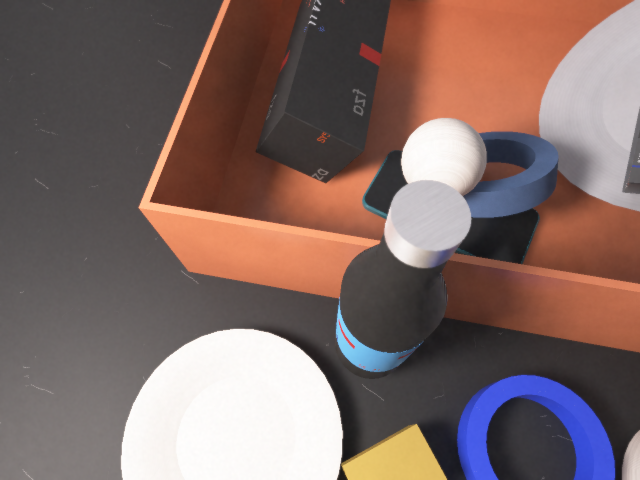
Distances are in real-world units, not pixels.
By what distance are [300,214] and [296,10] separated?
28.4cm

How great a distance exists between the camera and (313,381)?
34.5 centimetres

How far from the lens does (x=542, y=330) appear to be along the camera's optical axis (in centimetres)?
36.5

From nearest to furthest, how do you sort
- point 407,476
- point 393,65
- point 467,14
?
point 407,476, point 393,65, point 467,14

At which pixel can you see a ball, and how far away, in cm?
[445,154], 30.3 cm

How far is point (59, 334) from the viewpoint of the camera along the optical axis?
14.89 inches

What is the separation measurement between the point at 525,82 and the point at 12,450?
0.60 meters

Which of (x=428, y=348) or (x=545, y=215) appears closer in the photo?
(x=428, y=348)

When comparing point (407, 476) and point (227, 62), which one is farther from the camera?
point (227, 62)

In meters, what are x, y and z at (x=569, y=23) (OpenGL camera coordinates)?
(0.300, 0.260, -0.529)

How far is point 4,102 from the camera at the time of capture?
19.16 inches

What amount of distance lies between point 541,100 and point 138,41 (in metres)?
0.47

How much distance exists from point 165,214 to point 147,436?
0.17 m

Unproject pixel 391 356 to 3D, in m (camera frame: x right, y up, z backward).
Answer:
(0.043, -0.071, -0.267)

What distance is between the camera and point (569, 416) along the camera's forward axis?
33.2cm

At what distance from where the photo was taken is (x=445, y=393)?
356 mm

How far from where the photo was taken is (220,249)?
335 millimetres

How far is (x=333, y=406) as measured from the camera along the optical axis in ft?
1.10
